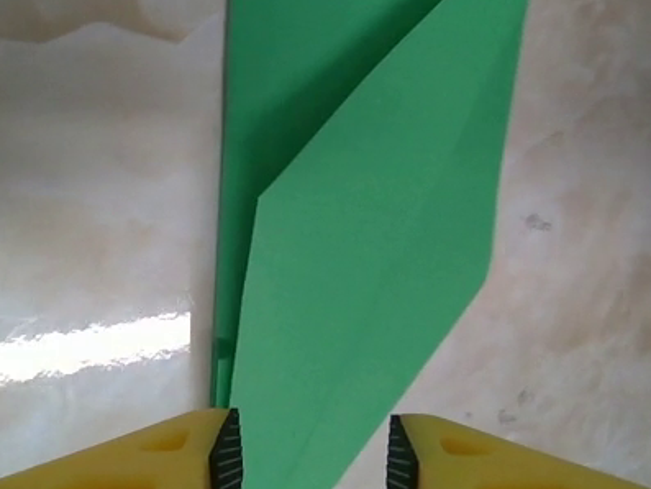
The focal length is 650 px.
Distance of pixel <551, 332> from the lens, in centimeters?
24.4
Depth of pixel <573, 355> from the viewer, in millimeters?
258
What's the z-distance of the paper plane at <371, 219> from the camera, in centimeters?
16.0
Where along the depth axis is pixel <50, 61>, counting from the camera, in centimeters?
11.6
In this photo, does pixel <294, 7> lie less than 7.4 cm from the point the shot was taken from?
no
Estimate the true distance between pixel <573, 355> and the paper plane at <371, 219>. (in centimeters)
14.0
